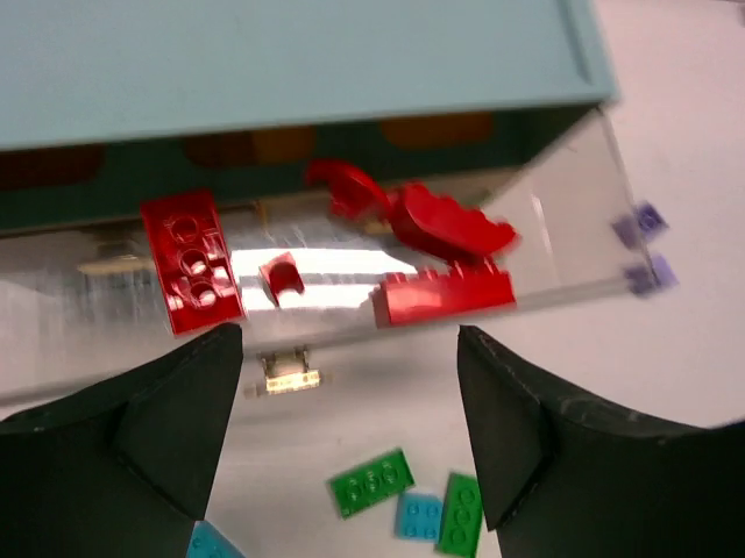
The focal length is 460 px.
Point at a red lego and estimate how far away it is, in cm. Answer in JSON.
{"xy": [182, 223], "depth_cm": 21.0}
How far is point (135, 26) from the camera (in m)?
0.170
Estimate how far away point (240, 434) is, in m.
0.364
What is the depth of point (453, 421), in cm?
39.7
